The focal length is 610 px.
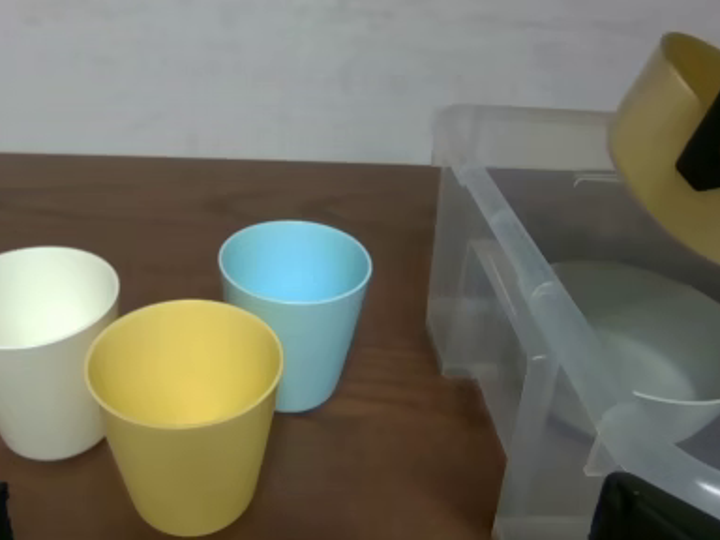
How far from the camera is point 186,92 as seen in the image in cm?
55.7

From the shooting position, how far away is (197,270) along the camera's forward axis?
432mm

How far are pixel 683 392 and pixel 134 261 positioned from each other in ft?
1.191

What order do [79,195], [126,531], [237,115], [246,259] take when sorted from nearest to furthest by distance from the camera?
[126,531] → [246,259] → [79,195] → [237,115]

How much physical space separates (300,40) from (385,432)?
14.62 inches

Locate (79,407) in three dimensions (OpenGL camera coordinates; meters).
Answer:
(-0.128, -0.063, -0.262)

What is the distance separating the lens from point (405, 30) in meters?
0.556

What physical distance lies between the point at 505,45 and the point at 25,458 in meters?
0.512

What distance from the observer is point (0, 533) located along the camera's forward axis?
0.085 meters

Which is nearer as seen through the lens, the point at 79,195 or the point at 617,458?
the point at 617,458

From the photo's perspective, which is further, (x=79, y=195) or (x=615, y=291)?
(x=79, y=195)

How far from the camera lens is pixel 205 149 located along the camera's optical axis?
588mm

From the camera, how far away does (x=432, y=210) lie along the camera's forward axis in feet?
1.810

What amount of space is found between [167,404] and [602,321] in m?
0.292

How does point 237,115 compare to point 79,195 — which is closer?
point 79,195

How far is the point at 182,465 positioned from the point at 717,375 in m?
0.282

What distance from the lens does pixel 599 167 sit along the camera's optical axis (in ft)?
1.241

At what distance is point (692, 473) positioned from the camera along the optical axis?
0.147 meters

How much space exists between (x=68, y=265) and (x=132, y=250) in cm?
16.4

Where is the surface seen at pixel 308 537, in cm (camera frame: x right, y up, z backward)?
(-2.3, -12.0, -26.7)

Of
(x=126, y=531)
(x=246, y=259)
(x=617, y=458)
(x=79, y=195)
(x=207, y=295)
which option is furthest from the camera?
(x=79, y=195)

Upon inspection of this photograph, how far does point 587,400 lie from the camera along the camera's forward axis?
168 mm

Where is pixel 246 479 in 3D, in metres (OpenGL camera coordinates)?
(-0.049, -0.090, -0.254)
